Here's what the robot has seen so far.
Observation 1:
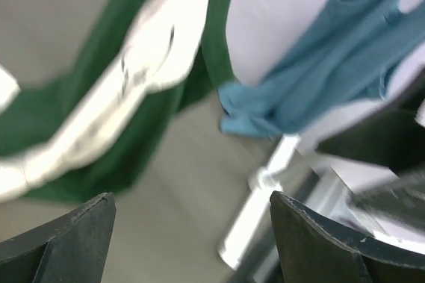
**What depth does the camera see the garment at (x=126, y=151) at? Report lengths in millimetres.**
330 mm

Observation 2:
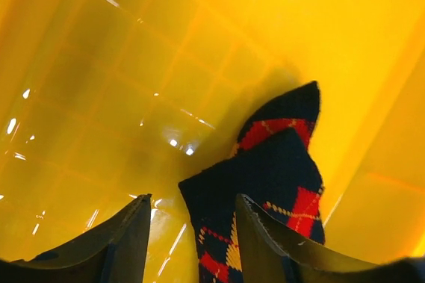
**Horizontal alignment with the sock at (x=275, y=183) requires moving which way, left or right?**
right

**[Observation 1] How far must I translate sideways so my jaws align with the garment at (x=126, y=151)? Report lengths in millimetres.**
74 mm to the left

